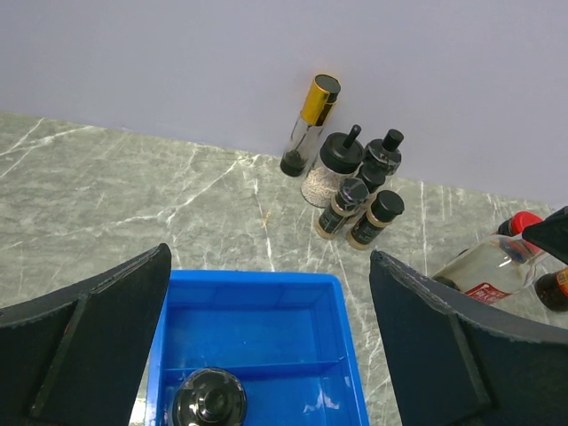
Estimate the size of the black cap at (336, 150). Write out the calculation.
True size: about 6.5 cm
Edges: (319, 152), (362, 148)
Size in pixels = sqrt((362 - 319)^2 + (152 - 148)^2) = 43 px
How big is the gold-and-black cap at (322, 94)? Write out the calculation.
True size: about 7.0 cm
Edges: (310, 124), (330, 76)
Size in pixels = sqrt((330 - 310)^2 + (124 - 76)^2) = 52 px
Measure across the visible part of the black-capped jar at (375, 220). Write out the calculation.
True size: about 3.4 cm
Edges: (366, 211), (383, 228)
Size in pixels = sqrt((383 - 366)^2 + (228 - 211)^2) = 24 px
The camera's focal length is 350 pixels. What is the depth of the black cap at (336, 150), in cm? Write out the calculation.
Distance from the camera = focal length * true size / size in pixels = 350 * 6.5 / 43 = 52.9 cm
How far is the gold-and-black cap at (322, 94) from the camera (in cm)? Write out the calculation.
Distance from the camera = focal length * true size / size in pixels = 350 * 7.0 / 52 = 47.1 cm
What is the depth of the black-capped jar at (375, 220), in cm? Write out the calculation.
Distance from the camera = focal length * true size / size in pixels = 350 * 3.4 / 24 = 49.6 cm
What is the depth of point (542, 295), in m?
0.588
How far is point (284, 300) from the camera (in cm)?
42.3
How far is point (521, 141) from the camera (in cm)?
60.4
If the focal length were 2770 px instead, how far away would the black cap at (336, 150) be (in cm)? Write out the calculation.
Distance from the camera = focal length * true size / size in pixels = 2770 * 6.5 / 43 = 418.7 cm
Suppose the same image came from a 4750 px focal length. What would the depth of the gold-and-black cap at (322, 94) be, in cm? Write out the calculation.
Distance from the camera = focal length * true size / size in pixels = 4750 * 7.0 / 52 = 639.4 cm
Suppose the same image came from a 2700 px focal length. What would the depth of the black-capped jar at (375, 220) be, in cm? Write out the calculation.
Distance from the camera = focal length * true size / size in pixels = 2700 * 3.4 / 24 = 382.5 cm
